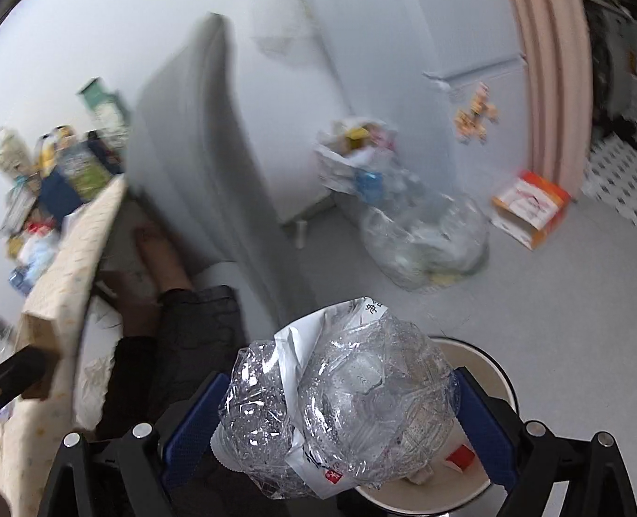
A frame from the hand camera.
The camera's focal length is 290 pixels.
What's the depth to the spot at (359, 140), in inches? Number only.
37.9
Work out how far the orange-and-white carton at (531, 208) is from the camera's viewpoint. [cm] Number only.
75.7
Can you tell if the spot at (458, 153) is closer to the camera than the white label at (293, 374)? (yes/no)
No.
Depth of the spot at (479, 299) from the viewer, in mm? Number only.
763
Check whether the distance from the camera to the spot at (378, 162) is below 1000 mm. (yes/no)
Yes.
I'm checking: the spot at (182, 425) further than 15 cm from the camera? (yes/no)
No.
